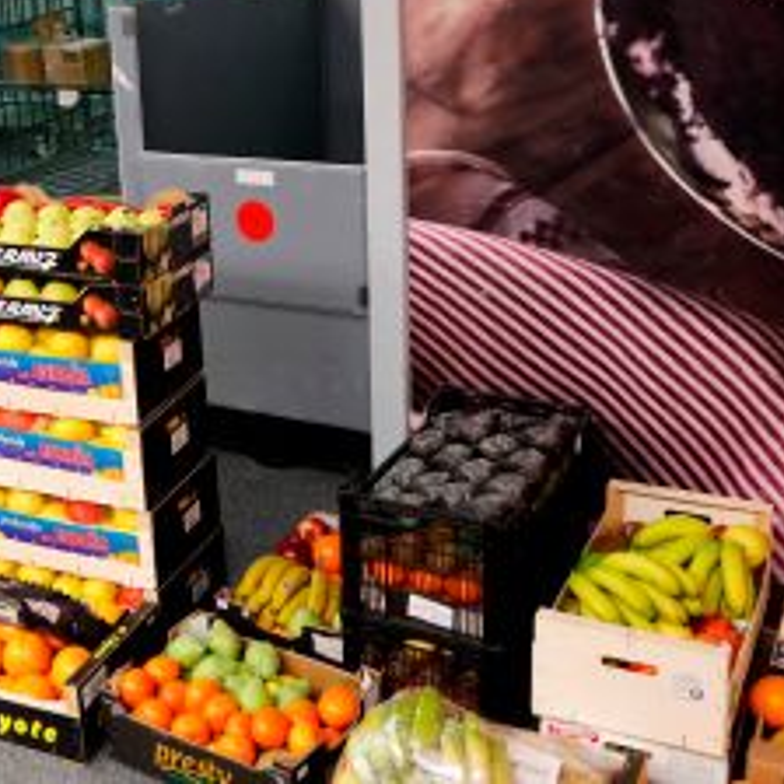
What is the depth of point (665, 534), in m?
2.69
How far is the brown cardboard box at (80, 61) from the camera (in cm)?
662.5
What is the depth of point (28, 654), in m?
2.82
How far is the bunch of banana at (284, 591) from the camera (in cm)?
296.1
